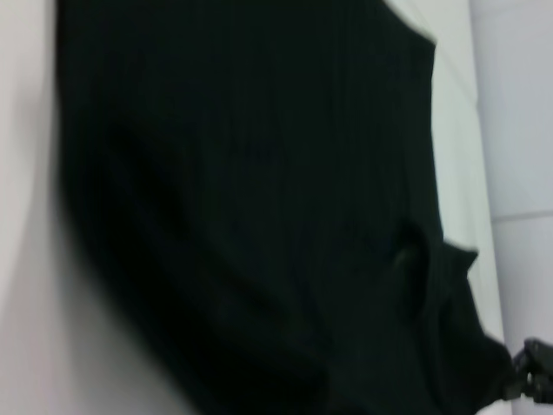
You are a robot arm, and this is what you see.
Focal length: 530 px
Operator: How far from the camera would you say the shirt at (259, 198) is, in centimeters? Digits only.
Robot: 28.0
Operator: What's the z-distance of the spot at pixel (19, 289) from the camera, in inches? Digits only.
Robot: 6.3
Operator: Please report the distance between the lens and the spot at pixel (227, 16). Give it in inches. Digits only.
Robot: 10.9
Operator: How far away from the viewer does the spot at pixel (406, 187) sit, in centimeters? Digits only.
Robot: 50.5
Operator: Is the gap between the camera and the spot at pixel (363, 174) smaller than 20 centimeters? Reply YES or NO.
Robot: NO
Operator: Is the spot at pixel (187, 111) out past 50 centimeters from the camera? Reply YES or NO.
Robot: NO
